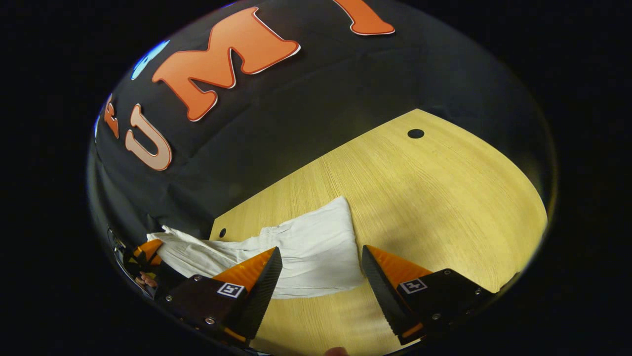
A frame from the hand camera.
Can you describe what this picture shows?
A fisheye view shows black and orange gripper fingers near a whitish piece of fabric on a light wooden table, with large orange letters on a dark backdrop behind it.
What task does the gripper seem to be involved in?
Handling or folding fabric
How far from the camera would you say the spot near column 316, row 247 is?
The photo places the spot near column 316, row 247 at a depth of 29.8cm.
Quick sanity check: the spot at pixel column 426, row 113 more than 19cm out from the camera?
yes
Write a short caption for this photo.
A two-fingered gripper reaches toward a pale cloth on a wooden table.
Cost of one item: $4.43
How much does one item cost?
$4.43
